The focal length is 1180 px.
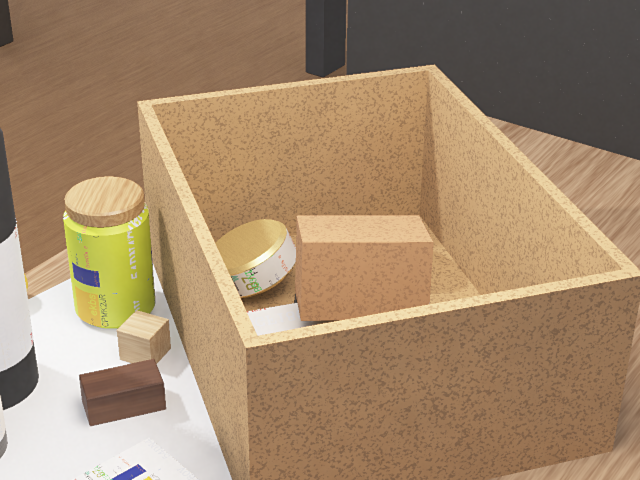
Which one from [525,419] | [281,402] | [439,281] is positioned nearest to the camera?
[281,402]

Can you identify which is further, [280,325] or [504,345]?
[280,325]

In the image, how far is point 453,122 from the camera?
113.0cm

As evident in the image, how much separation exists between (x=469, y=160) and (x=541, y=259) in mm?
153

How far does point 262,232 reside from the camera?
3.677 ft

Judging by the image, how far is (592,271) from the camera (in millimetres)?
911

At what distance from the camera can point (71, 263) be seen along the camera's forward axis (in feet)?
3.48

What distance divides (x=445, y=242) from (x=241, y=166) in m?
0.22

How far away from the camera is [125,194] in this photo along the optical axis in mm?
1047

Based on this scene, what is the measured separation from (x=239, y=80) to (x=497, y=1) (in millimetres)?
1997

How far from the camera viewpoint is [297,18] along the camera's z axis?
12.294 ft

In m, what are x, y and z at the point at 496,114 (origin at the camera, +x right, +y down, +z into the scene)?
(0.219, -0.156, 1.465)

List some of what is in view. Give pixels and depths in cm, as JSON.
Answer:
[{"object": "can", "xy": [257, 255], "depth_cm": 108.8}, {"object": "box", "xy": [361, 265], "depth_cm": 95.7}]

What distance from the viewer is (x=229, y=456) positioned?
2.992ft

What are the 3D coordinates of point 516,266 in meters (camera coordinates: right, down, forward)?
(0.174, 0.023, 1.043)

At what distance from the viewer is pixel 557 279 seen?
970 mm

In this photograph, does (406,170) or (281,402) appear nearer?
(281,402)

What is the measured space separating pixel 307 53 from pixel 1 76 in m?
0.87
